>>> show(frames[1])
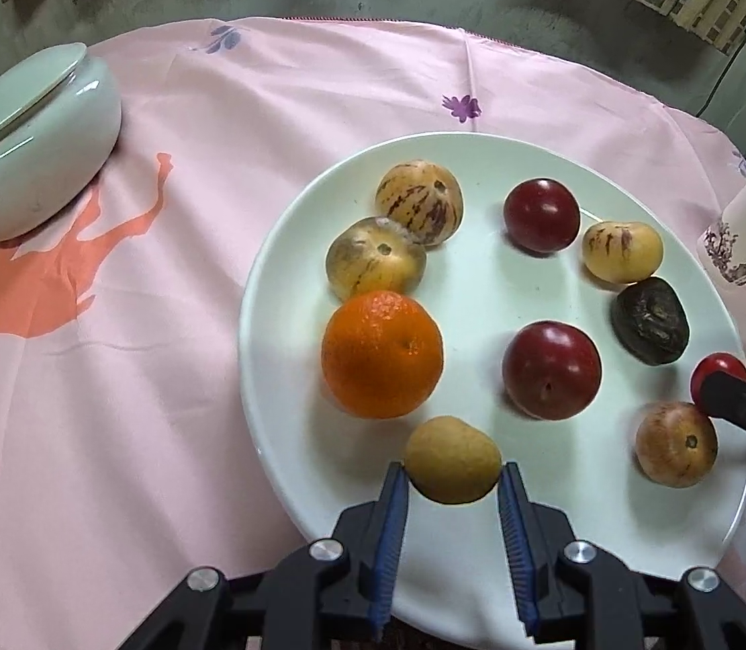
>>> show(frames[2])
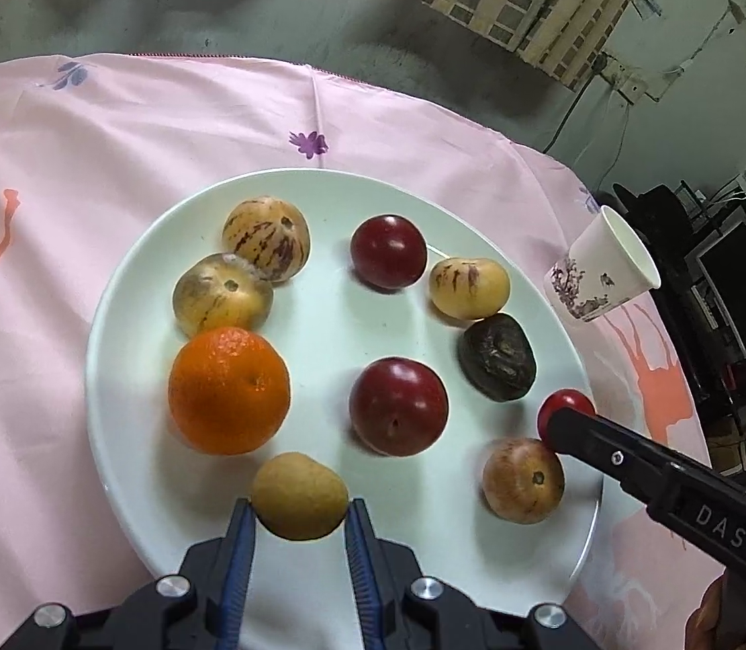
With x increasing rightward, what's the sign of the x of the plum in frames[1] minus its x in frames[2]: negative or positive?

positive

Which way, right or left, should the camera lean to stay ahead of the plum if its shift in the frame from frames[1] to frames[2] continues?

left

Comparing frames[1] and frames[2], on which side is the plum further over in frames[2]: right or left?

left

